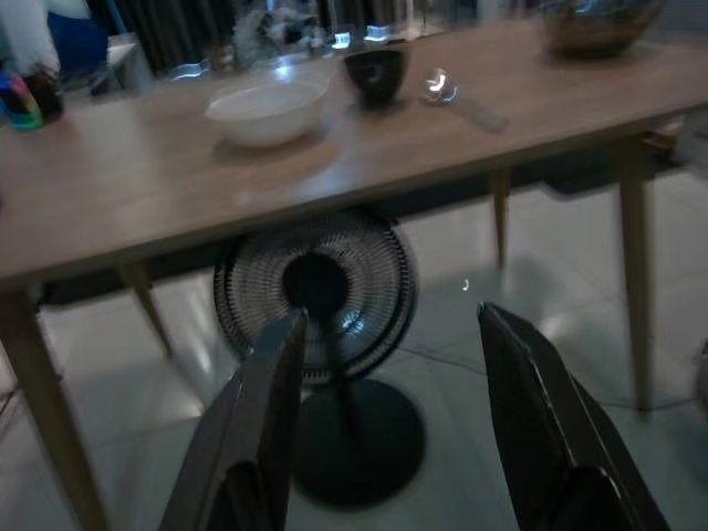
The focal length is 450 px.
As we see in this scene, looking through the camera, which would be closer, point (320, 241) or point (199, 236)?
point (199, 236)

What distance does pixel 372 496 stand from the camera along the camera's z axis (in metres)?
0.818

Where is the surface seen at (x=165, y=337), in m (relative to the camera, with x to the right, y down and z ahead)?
(-0.525, 0.194, 1.211)

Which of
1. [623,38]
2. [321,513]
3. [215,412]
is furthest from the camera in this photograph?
[321,513]

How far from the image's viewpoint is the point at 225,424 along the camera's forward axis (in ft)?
0.233

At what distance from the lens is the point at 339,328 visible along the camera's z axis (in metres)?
0.661

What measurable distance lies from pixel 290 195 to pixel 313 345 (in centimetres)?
29.1

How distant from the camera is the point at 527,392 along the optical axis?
7.9cm

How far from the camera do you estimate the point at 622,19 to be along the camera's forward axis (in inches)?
21.85

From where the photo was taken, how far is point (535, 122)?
487 millimetres

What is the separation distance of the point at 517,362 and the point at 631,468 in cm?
2.4

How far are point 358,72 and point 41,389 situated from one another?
0.564 m

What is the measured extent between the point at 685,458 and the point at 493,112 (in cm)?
74.5

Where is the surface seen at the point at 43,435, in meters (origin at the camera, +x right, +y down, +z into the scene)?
(-0.411, 0.220, 0.579)

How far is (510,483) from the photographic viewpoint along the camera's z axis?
8.8 cm

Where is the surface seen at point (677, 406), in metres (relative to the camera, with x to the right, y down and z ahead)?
(0.644, 0.283, 0.900)

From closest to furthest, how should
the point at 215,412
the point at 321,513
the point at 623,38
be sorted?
the point at 215,412 < the point at 623,38 < the point at 321,513

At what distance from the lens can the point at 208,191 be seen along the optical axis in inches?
19.06

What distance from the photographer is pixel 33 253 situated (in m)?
0.438

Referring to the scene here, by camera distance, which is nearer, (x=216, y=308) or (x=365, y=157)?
(x=365, y=157)

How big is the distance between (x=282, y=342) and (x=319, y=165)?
1.384 feet

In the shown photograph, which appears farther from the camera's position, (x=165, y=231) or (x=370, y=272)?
(x=370, y=272)

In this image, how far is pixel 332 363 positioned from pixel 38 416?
0.387 metres
